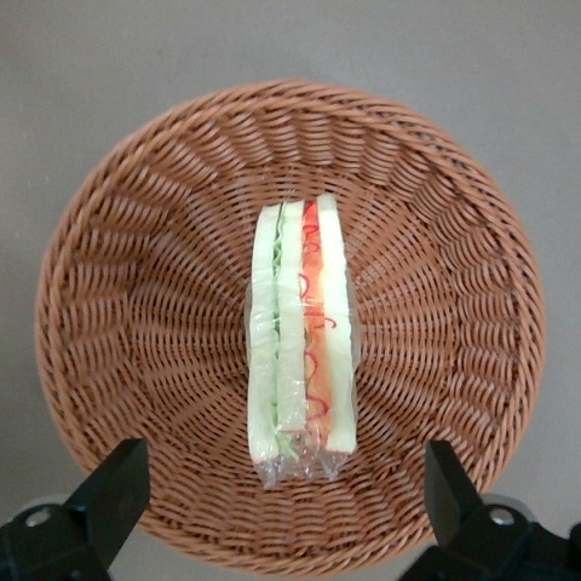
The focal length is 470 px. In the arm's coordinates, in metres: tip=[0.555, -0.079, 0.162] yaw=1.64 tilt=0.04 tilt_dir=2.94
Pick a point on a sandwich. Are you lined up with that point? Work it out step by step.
Sandwich: pixel (301, 341)
Where the gripper would land: (295, 405)
Offset right in the image ≈ 0.003 m
Offset up in the image ≈ 0.026 m
Image right, in the arm's axes = (cos(yaw), sin(yaw)) = (cos(1.64), sin(1.64)) = (-0.069, 0.998)
Image up, in the arm's axes = (-sin(yaw), cos(yaw)) = (-0.998, -0.069)
Move = offset right × image right + offset up × image up = 0.003 × (-0.069, 0.998) + 0.026 × (-0.998, -0.069) = (-0.026, 0.001) m
Goal = tip + move = (0.555, -0.079) + (-0.026, 0.001) = (0.529, -0.078) m
Length of the move = √((-0.026)² + 0.001²) = 0.026 m
Lined up (within 0.02 m)? 0.026 ≥ 0.02, so no
